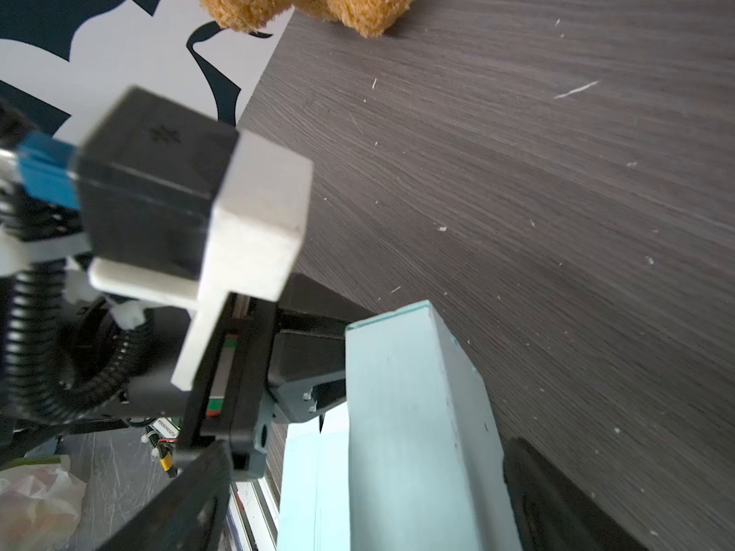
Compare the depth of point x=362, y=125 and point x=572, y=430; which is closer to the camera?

Point x=572, y=430

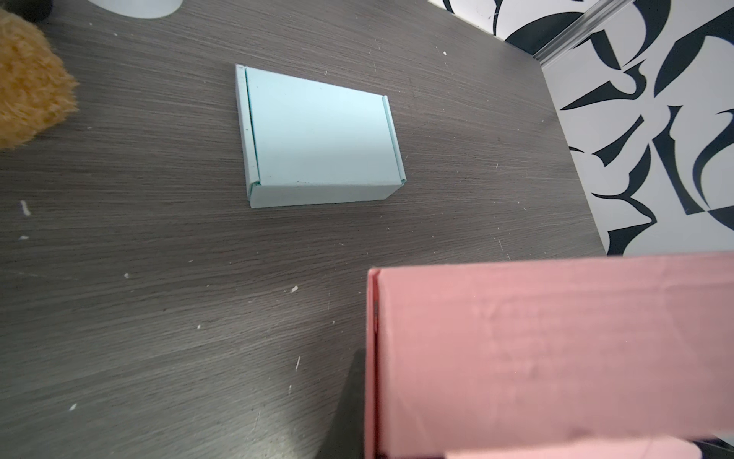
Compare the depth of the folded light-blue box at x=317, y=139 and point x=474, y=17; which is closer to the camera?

The folded light-blue box at x=317, y=139

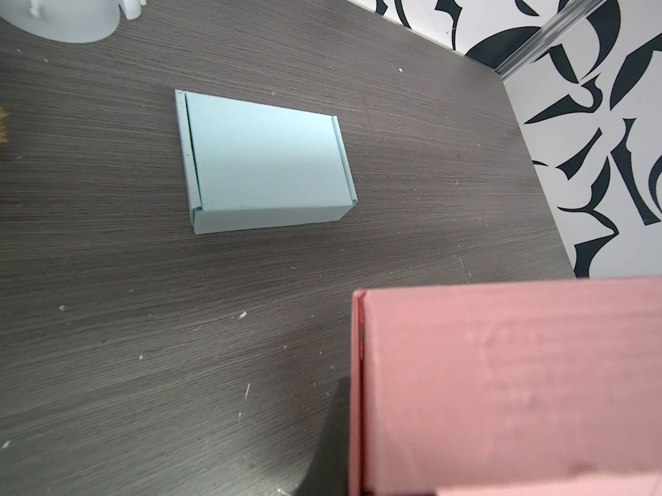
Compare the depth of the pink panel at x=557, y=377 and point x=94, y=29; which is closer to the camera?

The pink panel at x=557, y=377

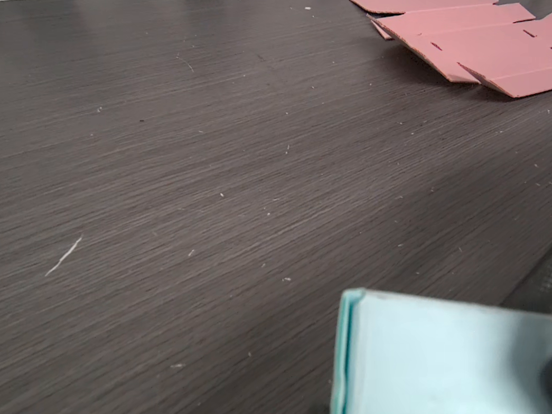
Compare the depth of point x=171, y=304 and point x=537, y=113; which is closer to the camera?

Point x=171, y=304

